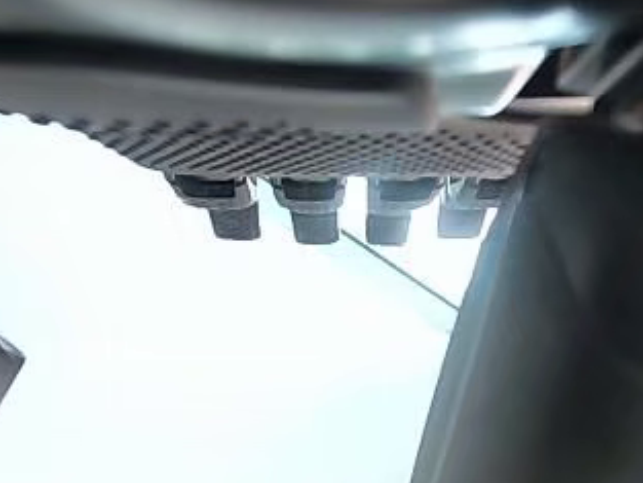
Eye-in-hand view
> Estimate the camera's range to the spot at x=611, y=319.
1.8 inches
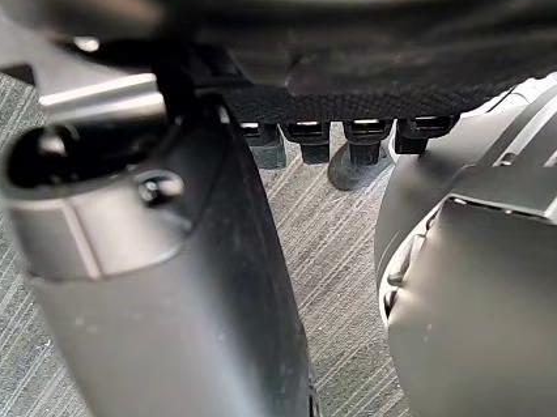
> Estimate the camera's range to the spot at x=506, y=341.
2.4 inches
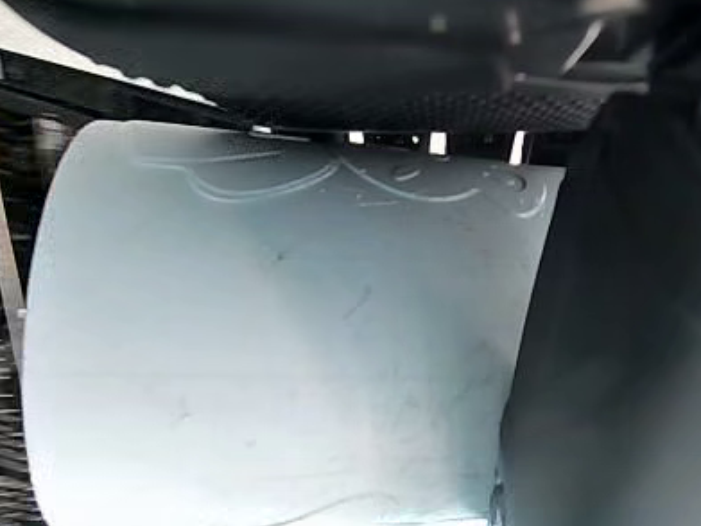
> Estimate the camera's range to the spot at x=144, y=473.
3.0 inches
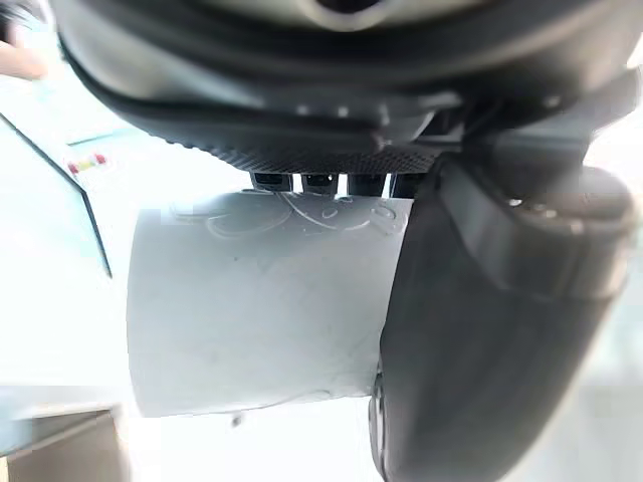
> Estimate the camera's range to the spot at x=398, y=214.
3.4 inches
